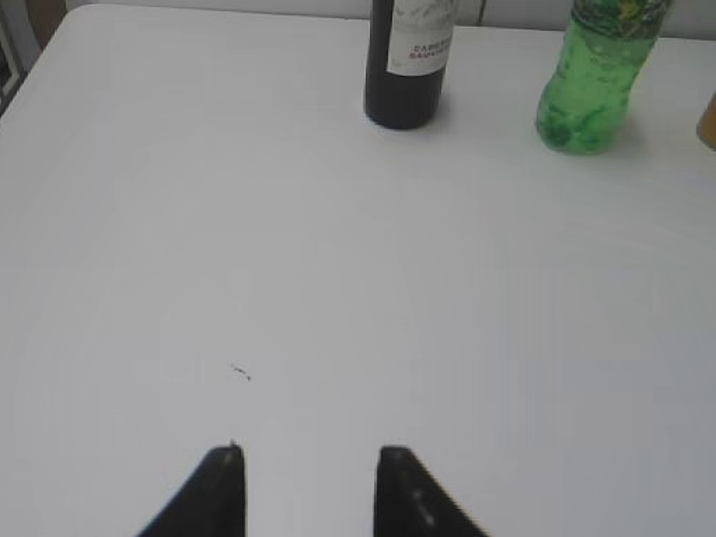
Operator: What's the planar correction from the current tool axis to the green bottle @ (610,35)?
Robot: 19 centimeters right, 9 centimeters up
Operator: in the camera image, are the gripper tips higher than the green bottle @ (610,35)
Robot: no
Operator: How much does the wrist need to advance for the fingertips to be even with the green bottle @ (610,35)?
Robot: approximately 37 centimeters
